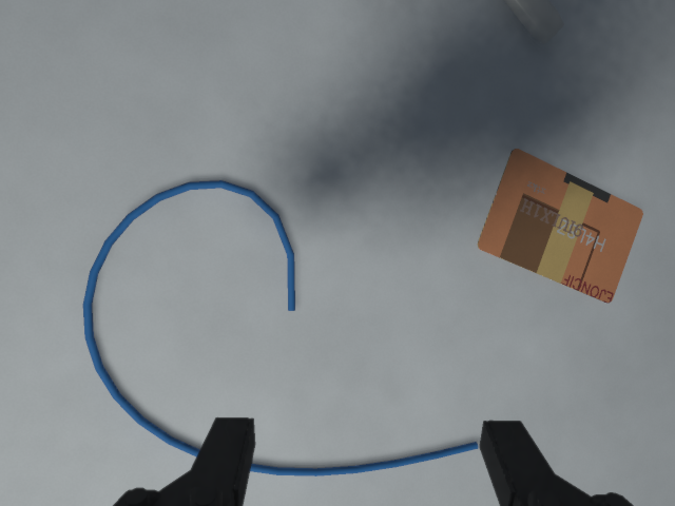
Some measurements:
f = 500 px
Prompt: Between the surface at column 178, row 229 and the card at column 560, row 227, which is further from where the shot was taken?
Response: The card at column 560, row 227

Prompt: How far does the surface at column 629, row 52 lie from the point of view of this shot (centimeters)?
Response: 26 centimetres

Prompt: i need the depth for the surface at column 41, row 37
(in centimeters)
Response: 20 centimetres

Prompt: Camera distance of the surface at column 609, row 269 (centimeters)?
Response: 27 centimetres

